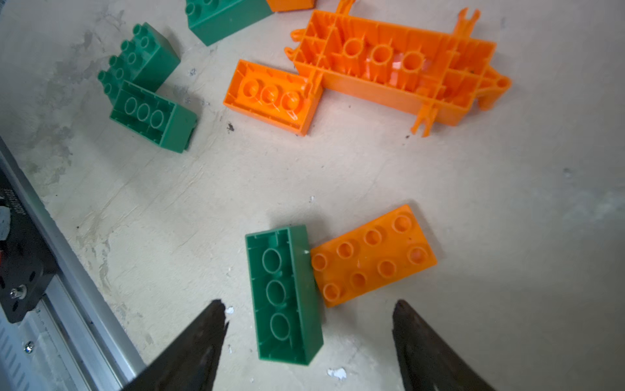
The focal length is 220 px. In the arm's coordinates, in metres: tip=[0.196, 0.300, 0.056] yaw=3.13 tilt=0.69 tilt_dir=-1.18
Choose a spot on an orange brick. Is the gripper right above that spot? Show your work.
Orange brick: pixel (378, 254)
Where the gripper would land: (323, 298)
Gap right in the image ≈ 0.031 m
Gap up in the image ≈ 0.022 m
Image right, in the arm's axes = (cos(yaw), sin(yaw)) = (cos(3.13), sin(3.13)) = (-1.000, 0.012)
Image up, in the arm's axes = (-sin(yaw), cos(yaw)) = (-0.012, -1.000)
Move = gap right × image right + gap up × image up = 0.031 × (-1.000, 0.012) + 0.022 × (-0.012, -1.000) = (-0.031, -0.022) m
New position = tip + move = (0.196, 0.300) + (-0.031, -0.022) = (0.165, 0.278) m
Length of the move = √((-0.031)² + (-0.022)²) = 0.038 m
Lined up (within 0.02 m)? 0.038 ≥ 0.02, so no
